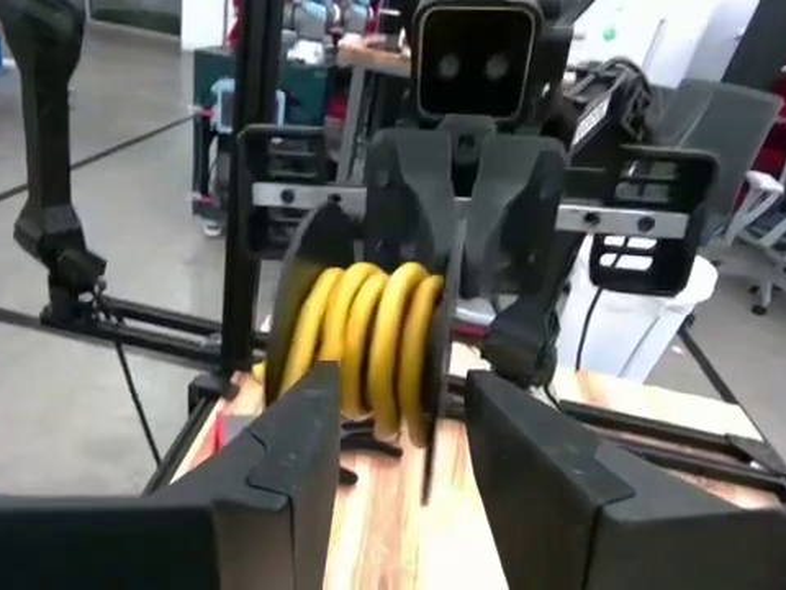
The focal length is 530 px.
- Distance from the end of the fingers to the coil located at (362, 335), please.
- 0.014m.
